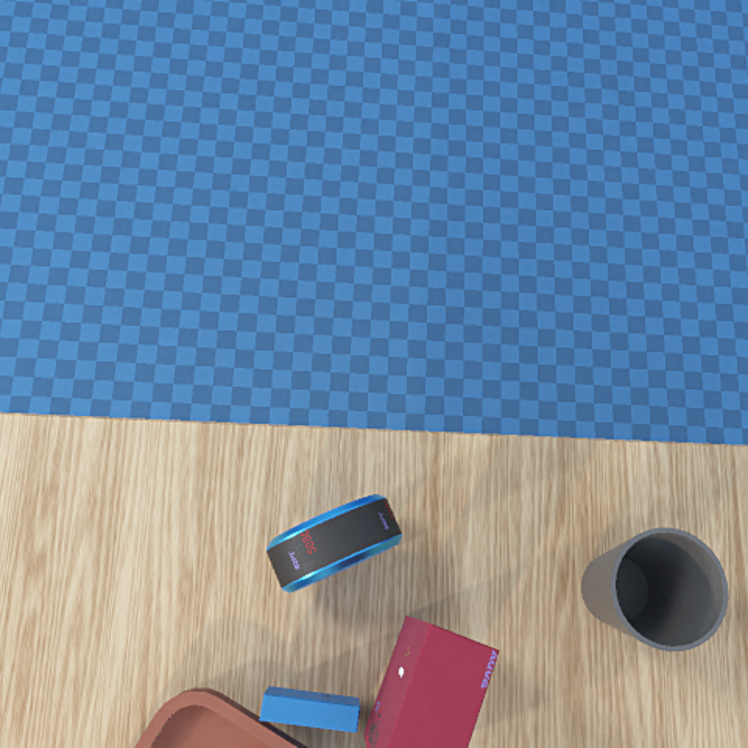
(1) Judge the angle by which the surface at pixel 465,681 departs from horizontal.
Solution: 0°
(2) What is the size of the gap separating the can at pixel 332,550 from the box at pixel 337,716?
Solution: 0.061 m
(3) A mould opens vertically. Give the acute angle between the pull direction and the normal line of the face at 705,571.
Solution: 83°
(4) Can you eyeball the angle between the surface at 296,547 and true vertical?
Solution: 57°
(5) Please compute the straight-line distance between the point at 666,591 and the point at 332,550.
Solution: 0.234 m
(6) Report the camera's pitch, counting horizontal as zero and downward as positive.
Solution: 75°
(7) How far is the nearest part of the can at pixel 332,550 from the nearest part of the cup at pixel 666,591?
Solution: 0.128 m
